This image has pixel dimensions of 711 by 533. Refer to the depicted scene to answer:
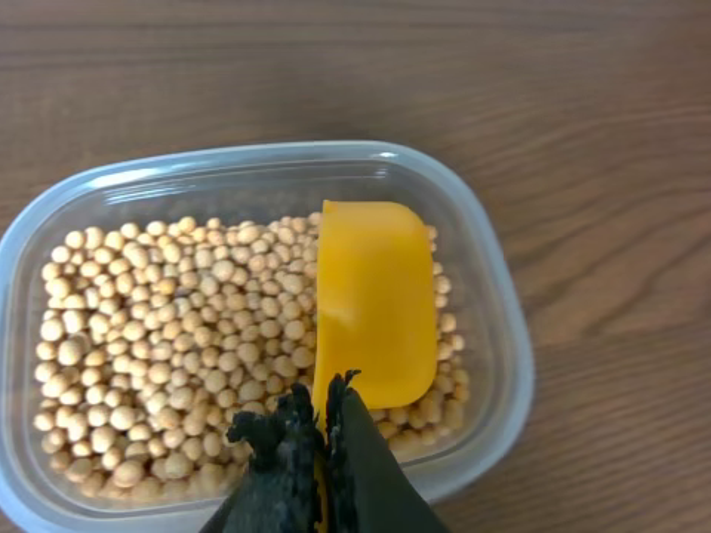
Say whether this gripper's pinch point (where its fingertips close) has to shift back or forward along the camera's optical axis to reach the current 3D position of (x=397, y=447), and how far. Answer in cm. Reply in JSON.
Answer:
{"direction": "forward", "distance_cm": 5.9}

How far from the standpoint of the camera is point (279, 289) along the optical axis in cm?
17.1

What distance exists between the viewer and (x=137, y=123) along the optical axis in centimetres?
24.5

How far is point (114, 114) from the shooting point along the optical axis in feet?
0.805

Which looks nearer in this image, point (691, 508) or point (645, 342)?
point (691, 508)

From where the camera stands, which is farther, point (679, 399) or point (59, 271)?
point (679, 399)

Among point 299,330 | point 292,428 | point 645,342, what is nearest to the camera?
point 292,428

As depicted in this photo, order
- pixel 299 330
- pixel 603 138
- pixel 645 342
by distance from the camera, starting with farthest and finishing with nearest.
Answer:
pixel 603 138, pixel 645 342, pixel 299 330

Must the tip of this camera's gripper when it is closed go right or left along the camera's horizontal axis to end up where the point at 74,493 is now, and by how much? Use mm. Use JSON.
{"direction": "left", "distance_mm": 66}

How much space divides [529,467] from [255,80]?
239 mm

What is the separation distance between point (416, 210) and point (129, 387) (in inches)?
4.59

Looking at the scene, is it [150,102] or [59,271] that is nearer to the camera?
[59,271]

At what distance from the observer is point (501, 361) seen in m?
0.154

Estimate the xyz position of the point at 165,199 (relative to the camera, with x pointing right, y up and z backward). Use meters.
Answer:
(-0.067, 0.024, -0.162)

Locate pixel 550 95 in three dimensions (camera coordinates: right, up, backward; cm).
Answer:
(11.7, 10.4, -30.1)

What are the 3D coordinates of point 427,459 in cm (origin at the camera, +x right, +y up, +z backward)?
(2.0, -5.6, -14.1)

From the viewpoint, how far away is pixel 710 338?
0.823 feet

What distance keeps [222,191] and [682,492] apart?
0.749 ft

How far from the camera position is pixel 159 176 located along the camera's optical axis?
0.155 metres

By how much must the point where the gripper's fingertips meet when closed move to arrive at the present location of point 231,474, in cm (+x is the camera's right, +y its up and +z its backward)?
(-2.7, -2.7, -4.4)

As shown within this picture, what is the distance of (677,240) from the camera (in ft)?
0.892

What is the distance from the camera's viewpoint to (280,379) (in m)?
0.154

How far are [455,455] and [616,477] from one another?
0.118 m

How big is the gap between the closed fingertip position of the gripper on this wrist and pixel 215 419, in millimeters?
60

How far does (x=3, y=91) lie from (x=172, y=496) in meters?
0.238

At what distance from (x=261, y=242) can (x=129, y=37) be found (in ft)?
0.597

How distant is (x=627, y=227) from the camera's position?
0.886 ft
